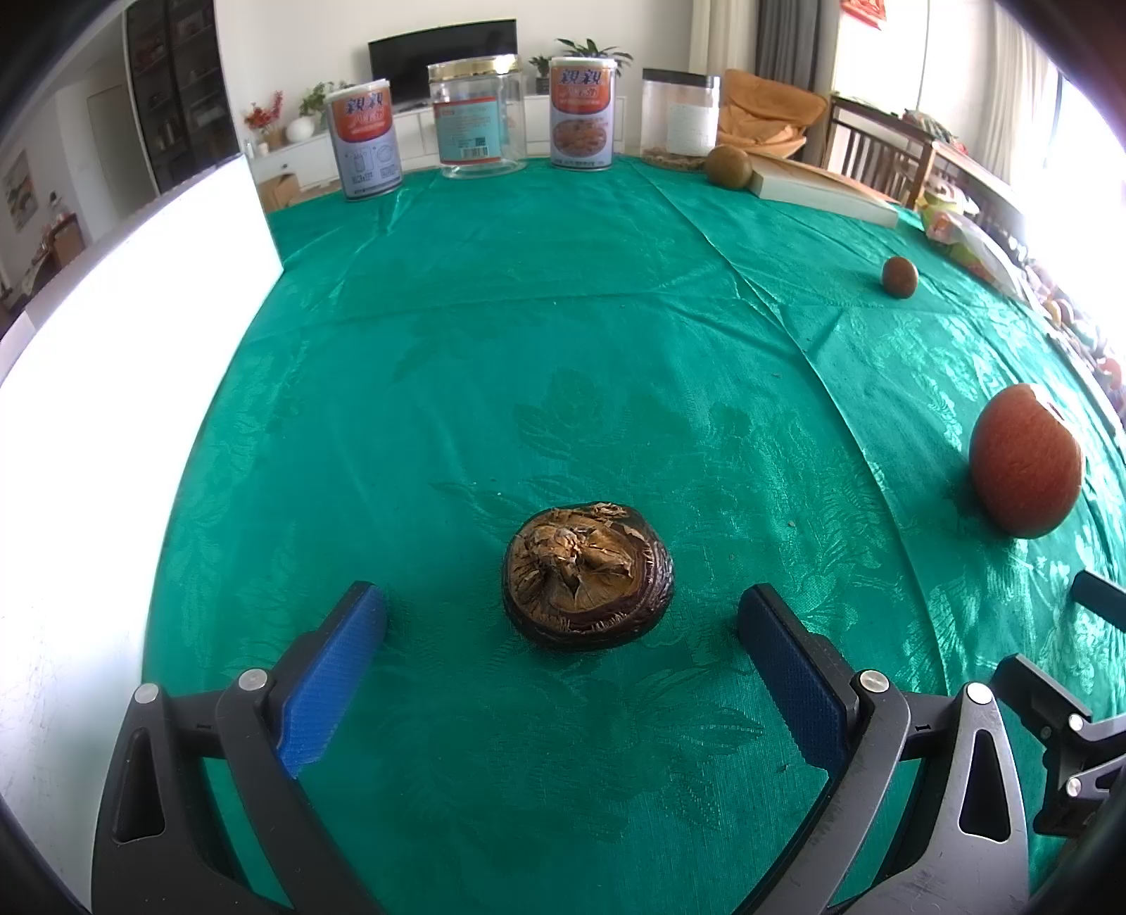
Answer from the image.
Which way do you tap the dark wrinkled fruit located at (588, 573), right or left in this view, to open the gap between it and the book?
Left.
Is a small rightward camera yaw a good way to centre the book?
Yes.
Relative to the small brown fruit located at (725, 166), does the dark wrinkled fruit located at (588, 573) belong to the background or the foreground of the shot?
The foreground.
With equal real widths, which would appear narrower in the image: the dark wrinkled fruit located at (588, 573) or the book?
The book.
